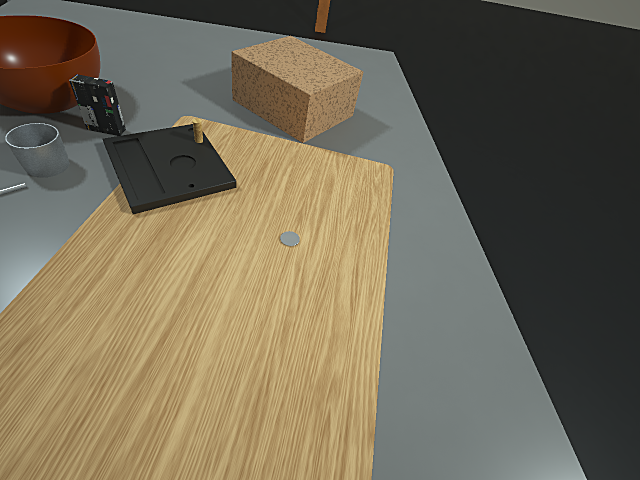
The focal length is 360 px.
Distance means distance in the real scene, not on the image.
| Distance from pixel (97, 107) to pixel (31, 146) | 0.094 metres |
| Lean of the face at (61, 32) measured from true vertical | 6 degrees |
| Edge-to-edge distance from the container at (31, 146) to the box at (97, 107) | 0.061 metres |
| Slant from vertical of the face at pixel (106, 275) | 90 degrees |
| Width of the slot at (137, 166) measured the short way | 0.032 metres |
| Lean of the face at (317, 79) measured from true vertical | 90 degrees |
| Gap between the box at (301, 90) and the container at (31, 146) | 0.276 metres |
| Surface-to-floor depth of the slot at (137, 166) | 0.003 metres |
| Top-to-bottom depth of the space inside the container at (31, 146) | 0.042 metres |
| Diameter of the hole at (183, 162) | 0.033 metres |
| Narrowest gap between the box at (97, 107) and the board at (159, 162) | 0.018 metres |
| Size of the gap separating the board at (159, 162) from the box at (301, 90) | 0.106 metres |
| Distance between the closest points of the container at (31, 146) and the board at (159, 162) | 0.044 metres |
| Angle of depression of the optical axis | 48 degrees |
